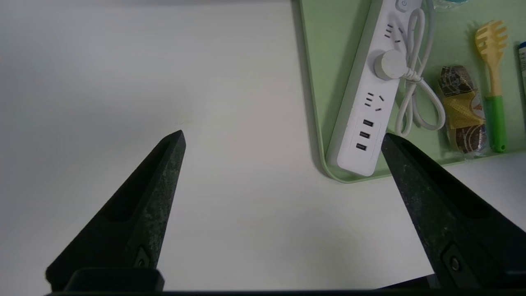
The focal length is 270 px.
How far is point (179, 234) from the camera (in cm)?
28.6
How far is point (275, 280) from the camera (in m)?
0.305
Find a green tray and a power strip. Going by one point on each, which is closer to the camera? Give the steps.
Green tray: at (333, 17), depth ~ 32.4 cm
Power strip: at (353, 152), depth ~ 29.1 cm
Comparison: 29.1 < 32.4
Closer: power strip
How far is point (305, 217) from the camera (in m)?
0.313
